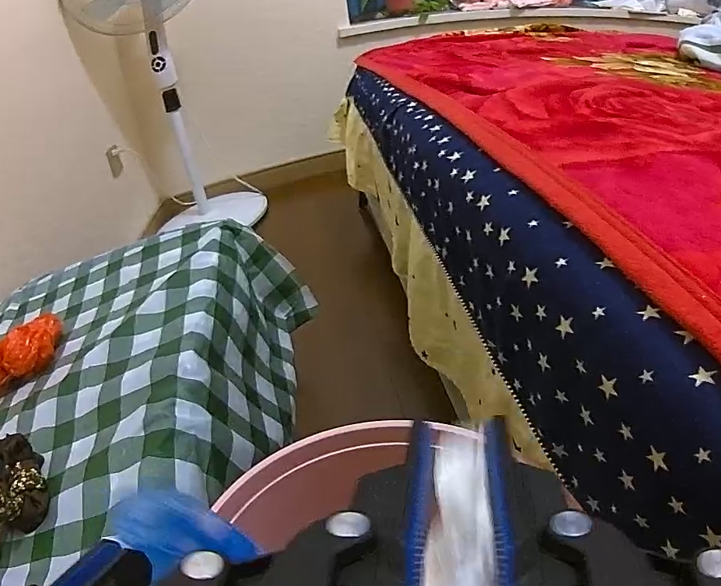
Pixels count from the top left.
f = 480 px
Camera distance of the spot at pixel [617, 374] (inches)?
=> 6.8
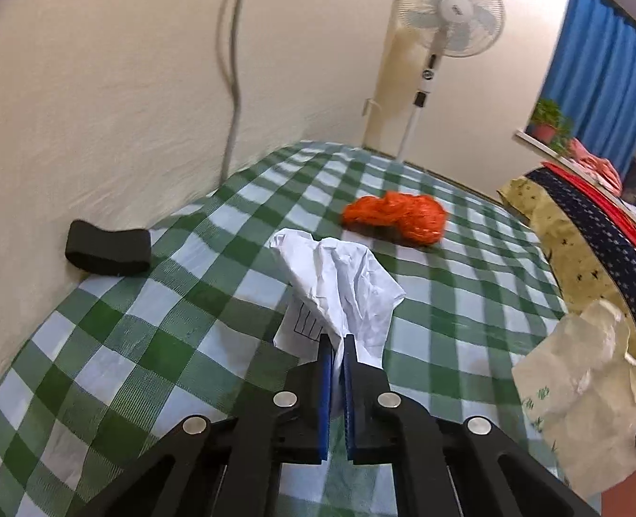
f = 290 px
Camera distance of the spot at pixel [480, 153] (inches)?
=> 49.7
